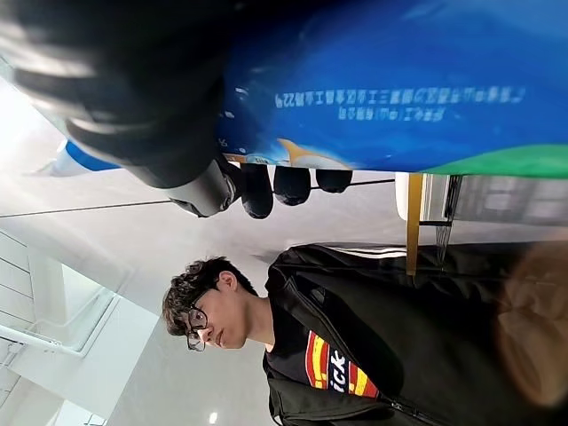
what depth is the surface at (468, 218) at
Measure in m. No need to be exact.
0.44m.
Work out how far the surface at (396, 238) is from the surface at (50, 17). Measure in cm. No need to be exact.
51cm.
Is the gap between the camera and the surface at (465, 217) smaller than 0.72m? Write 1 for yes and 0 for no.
1
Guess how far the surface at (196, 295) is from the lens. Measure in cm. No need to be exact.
58cm.
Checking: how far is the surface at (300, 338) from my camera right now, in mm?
511mm.
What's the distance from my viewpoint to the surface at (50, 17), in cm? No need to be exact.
4cm.
